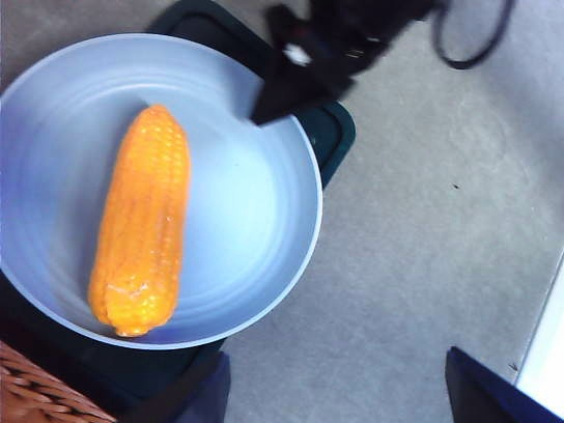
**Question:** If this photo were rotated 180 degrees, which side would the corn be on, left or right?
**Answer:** right

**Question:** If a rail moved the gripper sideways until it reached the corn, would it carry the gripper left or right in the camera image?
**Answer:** left

